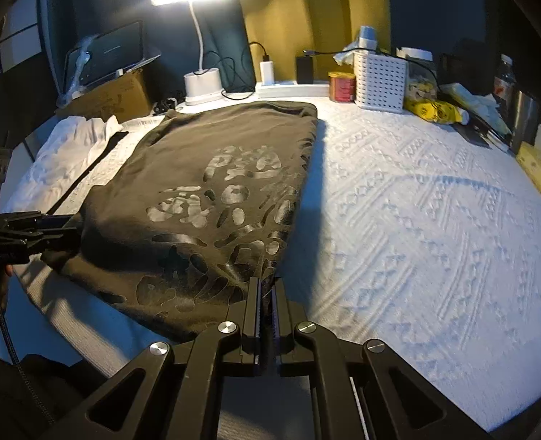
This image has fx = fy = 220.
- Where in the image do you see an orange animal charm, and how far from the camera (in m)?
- Not in the image.
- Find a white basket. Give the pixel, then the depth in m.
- <380, 83>, 0.323 m
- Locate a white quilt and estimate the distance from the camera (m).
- <412, 213>, 0.173 m
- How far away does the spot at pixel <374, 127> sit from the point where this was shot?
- Around 0.302 m.
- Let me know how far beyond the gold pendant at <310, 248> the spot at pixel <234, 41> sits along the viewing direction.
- Gold pendant not visible.
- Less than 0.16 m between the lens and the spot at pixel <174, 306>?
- Yes.
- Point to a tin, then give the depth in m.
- <341, 86>, 0.374 m
